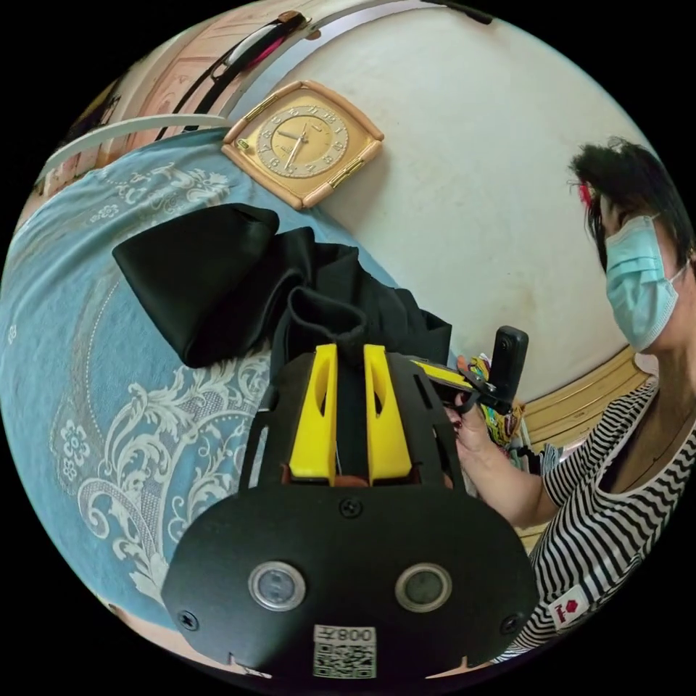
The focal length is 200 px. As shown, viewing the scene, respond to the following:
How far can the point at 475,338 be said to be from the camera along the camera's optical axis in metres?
1.197

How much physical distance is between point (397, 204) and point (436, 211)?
0.576ft

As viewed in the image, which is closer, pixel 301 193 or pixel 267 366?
pixel 267 366

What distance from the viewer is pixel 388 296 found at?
66.4cm

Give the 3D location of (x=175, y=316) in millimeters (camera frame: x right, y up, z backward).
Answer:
(-232, 51, -205)

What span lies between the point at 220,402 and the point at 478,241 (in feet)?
3.689

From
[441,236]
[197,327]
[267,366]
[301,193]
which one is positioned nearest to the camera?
[197,327]

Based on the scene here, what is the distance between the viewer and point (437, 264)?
90.1 cm

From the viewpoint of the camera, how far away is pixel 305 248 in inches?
17.34

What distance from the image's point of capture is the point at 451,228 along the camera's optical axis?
2.464 feet

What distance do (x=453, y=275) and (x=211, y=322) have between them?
1.059 meters

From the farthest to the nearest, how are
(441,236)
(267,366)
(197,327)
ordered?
1. (441,236)
2. (267,366)
3. (197,327)

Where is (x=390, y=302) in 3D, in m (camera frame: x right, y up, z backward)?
(0.129, 0.175, -0.652)

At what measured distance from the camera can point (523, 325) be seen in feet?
3.467

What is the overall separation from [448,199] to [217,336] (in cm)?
96.5

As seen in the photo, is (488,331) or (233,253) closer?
(233,253)

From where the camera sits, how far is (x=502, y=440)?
40.35 inches

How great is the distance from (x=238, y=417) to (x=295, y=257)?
1.183ft

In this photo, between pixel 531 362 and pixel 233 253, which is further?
pixel 531 362

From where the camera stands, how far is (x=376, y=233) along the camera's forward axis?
831mm

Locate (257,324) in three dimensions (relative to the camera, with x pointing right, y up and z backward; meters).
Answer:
(-0.155, 0.051, -0.311)

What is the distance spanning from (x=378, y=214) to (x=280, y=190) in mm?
427

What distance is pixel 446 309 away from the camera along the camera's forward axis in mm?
1083
